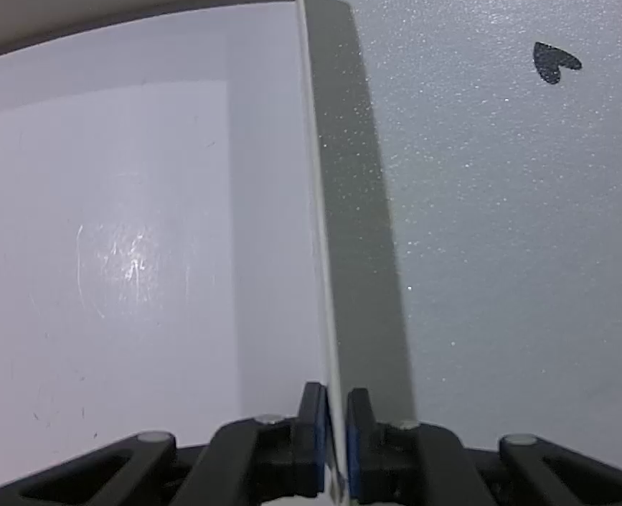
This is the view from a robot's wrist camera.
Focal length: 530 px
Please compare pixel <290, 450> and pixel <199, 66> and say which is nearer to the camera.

Pixel <290, 450>

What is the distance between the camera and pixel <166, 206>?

Roughly 7.7 inches

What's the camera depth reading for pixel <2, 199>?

Roughly 8.0 inches

